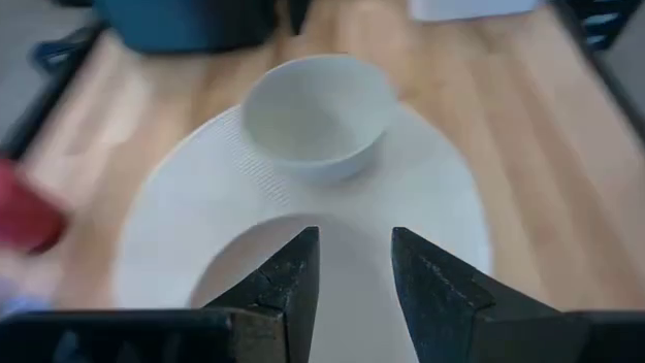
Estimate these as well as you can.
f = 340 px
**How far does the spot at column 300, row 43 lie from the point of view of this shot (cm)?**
50.2 cm

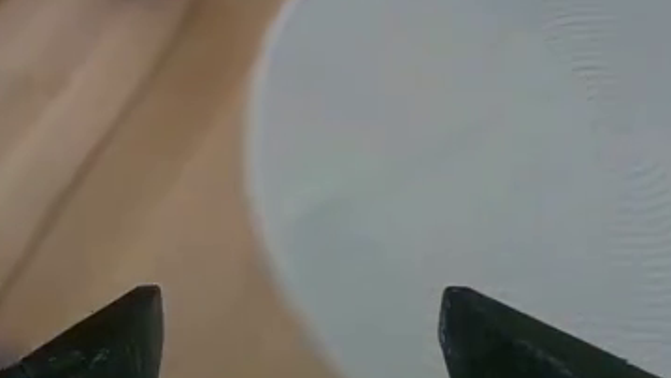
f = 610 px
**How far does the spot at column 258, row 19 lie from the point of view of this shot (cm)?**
34.9 cm

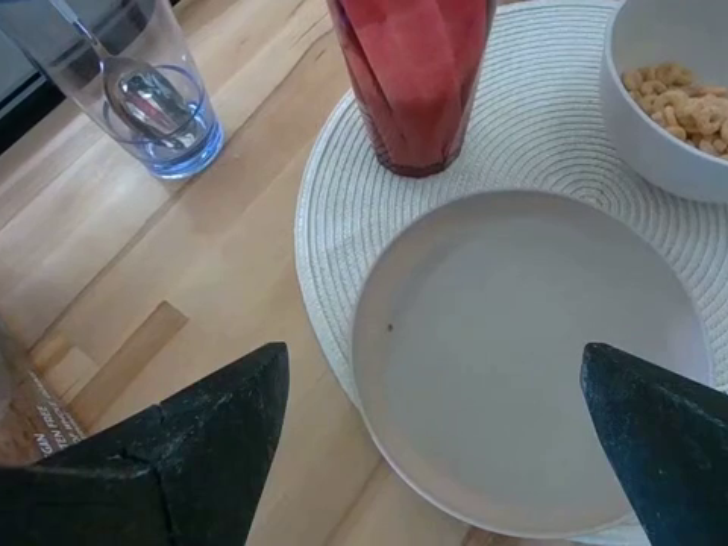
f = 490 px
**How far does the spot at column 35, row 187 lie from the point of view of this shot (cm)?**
36.0 cm

